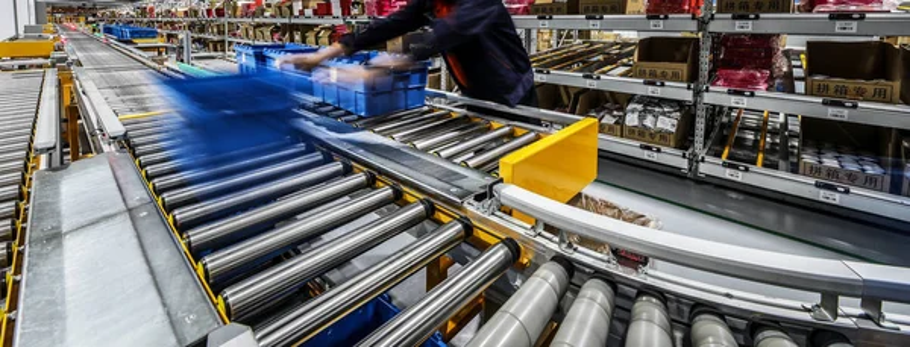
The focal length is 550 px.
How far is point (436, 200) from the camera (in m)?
1.72
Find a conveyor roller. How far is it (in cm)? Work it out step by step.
Position in the image: (316, 262)
Edge pixels: (225, 306), (431, 203)
Span in pixels = sqrt((431 - 225)**2 + (306 - 203)**2) = 230 px
Real span ~ 58.3 cm
Depth = focal length * real span / span in pixels = 550 * 58.3 / 230 = 139.4 cm
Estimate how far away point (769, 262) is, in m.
1.27
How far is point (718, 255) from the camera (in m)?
1.30
